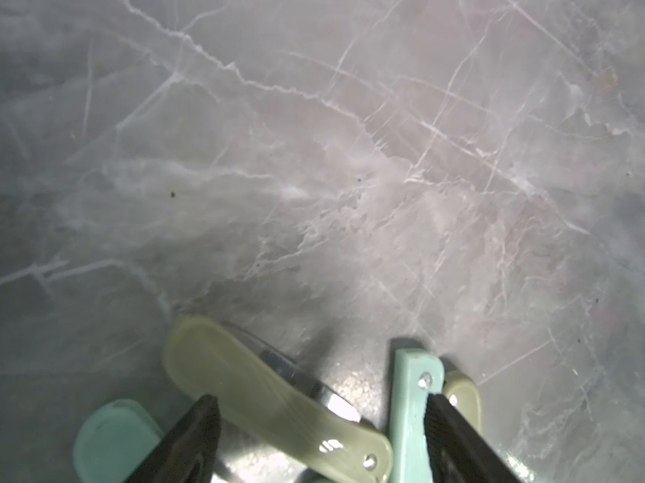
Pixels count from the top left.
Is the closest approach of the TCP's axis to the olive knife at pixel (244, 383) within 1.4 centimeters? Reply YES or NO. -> NO
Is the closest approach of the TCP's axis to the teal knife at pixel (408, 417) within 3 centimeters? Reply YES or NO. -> NO
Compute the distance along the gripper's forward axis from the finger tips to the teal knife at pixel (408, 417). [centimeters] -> Roughly 2 centimeters ahead of the tips.
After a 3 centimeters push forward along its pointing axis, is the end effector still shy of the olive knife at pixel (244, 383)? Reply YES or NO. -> NO
